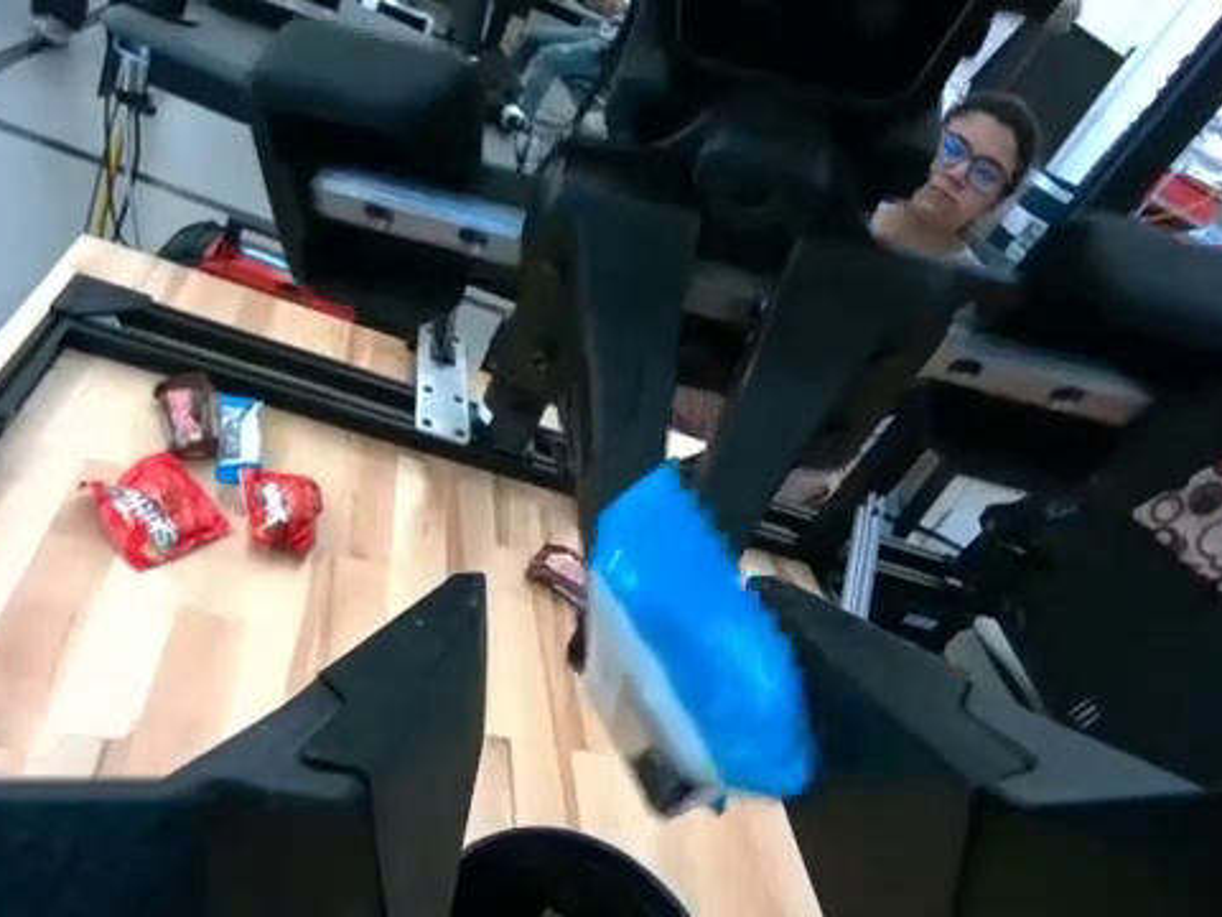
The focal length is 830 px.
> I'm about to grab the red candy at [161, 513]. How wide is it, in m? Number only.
0.067
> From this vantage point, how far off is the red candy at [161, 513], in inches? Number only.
21.3
